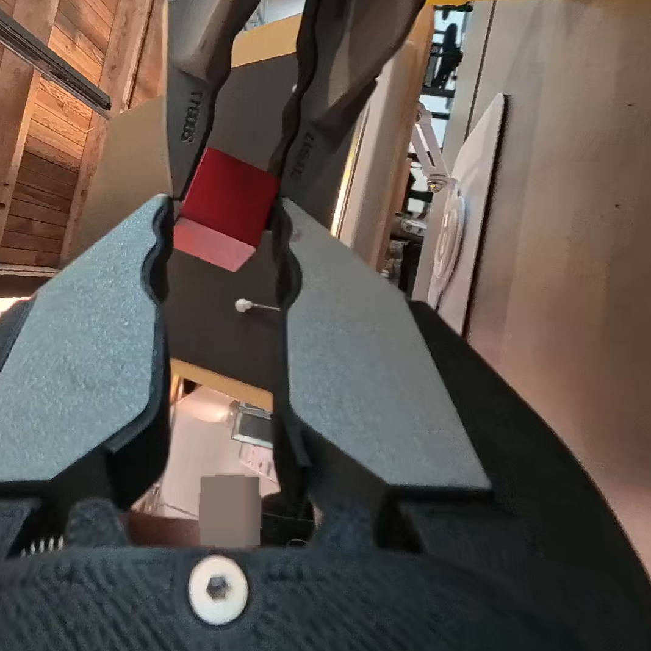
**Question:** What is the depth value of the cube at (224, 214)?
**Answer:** The distance between the lens and the cube at (224, 214) is 13.3 centimetres.

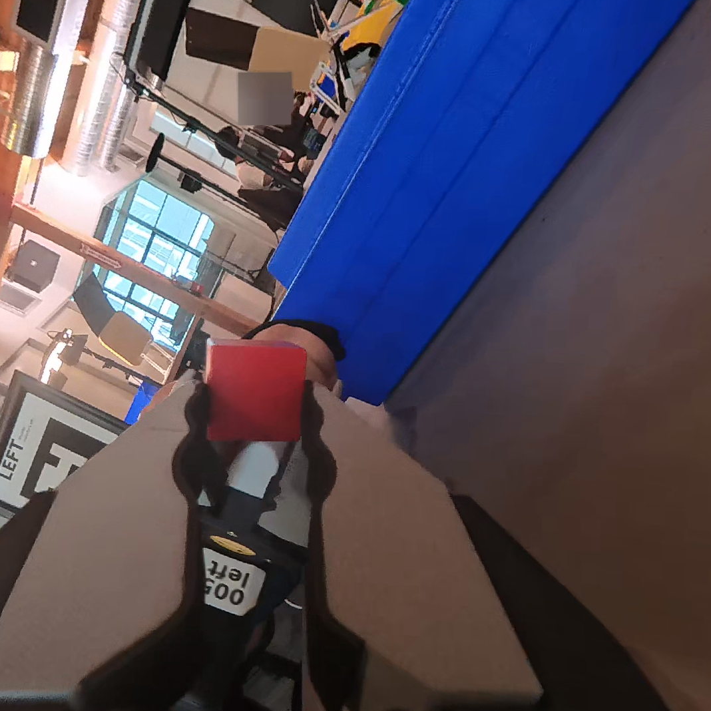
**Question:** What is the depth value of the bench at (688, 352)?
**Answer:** The distance between the lens and the bench at (688, 352) is 20.5 centimetres.

